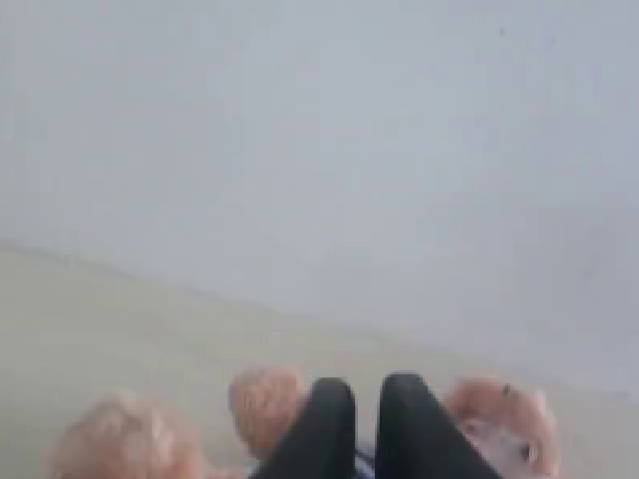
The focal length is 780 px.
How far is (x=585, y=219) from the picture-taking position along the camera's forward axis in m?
0.703

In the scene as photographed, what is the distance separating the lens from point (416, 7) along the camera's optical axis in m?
0.643

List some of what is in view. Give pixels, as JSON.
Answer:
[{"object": "teddy bear", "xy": [125, 476]}]

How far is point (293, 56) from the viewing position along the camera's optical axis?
65.6 centimetres

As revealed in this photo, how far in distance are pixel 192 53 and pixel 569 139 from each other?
1.078 ft

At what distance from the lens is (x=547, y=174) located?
2.263 ft

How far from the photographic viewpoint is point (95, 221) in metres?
0.699

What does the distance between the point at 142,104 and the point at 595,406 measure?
19.08 inches

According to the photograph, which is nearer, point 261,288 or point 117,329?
point 117,329

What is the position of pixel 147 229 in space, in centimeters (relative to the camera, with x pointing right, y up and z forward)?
(-15.0, 0.9, 70.3)

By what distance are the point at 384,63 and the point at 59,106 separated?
0.882 feet

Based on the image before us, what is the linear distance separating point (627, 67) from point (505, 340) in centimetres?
27.1

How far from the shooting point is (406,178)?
0.690 metres

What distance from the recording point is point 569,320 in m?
0.738

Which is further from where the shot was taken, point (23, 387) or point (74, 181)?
point (74, 181)

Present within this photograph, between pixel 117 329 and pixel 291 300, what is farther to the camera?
pixel 291 300

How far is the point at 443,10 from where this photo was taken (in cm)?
64.4

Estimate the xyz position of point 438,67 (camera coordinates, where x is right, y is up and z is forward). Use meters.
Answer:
(0.100, 0.144, 0.659)
